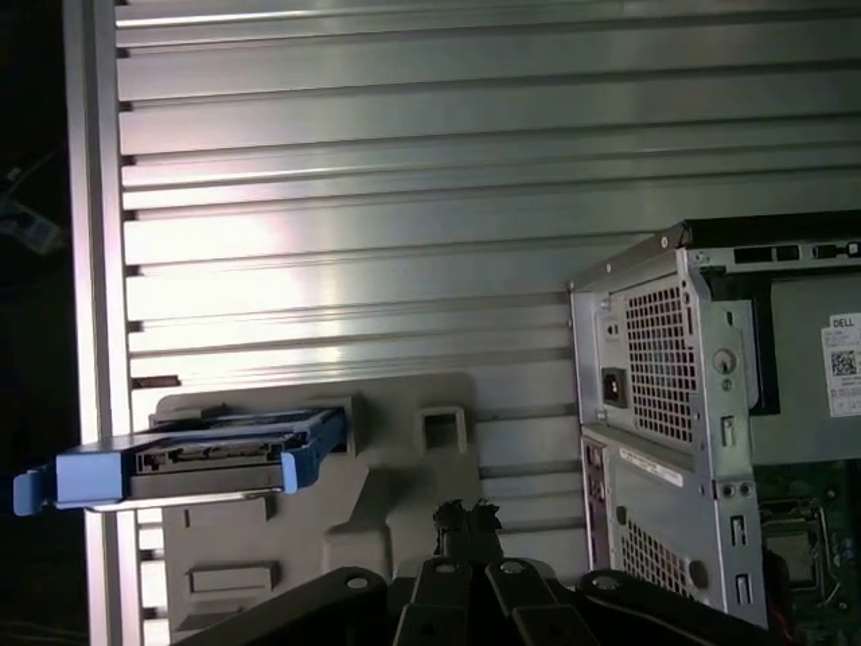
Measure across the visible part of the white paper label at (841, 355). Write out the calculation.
Real size ≈ 4.2 cm
Edge pixels: (841, 315), (841, 416)
Size in pixels = 416 − 315 = 101 px
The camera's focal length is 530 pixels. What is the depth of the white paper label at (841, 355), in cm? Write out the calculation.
Distance = focal length × real size ÷ size in pixels = 530 × 4.2 ÷ 101 = 22.0 cm
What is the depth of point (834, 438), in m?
0.219
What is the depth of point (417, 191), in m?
0.380
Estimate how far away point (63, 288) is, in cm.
117.1
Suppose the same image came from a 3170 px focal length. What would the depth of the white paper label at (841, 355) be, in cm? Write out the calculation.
Distance = focal length × real size ÷ size in pixels = 3170 × 4.2 ÷ 101 = 131.8 cm
